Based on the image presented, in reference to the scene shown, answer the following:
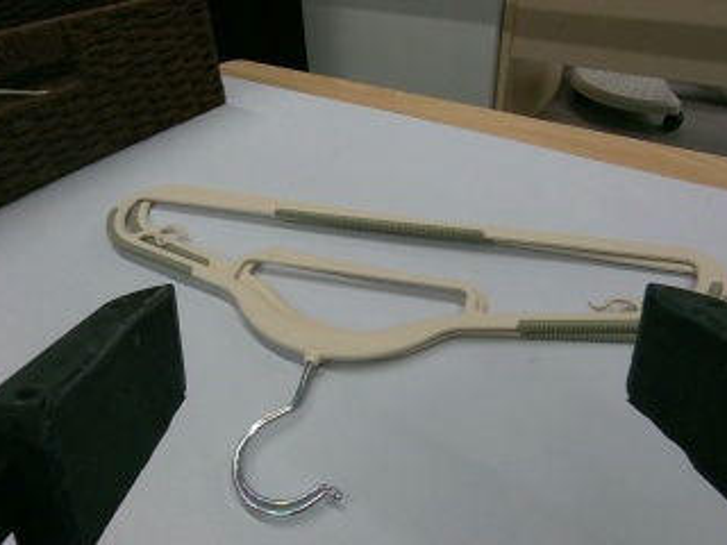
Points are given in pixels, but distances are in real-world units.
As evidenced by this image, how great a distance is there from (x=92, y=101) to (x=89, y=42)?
0.157 feet

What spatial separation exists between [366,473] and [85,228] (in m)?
0.30

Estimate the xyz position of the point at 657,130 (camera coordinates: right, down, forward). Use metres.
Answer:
(0.989, -0.478, 1.654)

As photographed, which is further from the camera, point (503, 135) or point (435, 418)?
point (503, 135)

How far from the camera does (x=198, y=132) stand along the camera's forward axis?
49.2 centimetres

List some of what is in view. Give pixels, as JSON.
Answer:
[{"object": "cream hanger", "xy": [369, 330]}]

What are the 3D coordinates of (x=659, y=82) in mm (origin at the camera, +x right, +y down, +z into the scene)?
(1015, -650, 1683)

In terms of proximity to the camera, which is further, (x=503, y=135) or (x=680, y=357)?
(x=503, y=135)

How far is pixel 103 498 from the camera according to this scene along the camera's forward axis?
0.07m

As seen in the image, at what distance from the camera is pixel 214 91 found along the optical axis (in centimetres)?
52.8

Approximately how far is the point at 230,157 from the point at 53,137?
14.7cm

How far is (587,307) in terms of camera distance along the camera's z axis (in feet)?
0.92

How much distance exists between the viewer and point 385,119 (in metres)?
0.49

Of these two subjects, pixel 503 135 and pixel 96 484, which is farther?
pixel 503 135

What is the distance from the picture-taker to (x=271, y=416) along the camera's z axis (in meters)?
0.24

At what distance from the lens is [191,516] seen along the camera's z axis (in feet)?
0.68

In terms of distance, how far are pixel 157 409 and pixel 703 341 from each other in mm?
88

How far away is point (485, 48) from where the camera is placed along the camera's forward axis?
142.3 centimetres
